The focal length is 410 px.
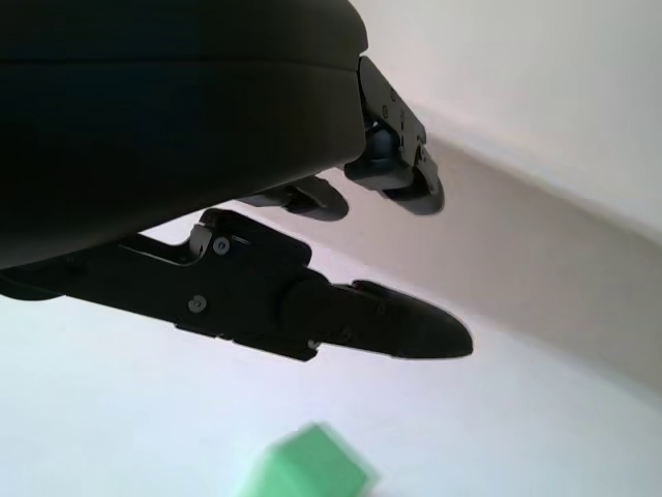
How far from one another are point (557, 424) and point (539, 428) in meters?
0.02

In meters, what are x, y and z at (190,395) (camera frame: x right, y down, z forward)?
(-0.099, 0.107, 0.286)

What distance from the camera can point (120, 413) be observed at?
10.92 inches

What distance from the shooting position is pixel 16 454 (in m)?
0.27

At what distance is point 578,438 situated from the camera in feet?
1.14

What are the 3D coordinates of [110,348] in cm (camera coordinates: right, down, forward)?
(-15.7, 7.4, 28.7)

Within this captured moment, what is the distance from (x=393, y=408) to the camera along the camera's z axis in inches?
12.67

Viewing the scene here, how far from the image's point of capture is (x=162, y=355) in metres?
0.29

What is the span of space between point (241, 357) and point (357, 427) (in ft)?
0.34

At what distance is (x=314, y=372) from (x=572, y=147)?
294mm

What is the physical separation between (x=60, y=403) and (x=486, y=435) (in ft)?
1.06

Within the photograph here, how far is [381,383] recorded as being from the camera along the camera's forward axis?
0.33 metres

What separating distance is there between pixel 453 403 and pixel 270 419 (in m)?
0.15

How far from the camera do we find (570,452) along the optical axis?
34.3cm

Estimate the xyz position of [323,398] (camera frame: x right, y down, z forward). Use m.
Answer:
(-0.005, 0.119, 0.314)

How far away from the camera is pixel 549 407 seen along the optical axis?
0.35 m

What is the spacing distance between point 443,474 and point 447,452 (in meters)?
0.02

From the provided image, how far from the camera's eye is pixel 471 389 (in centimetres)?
34.1
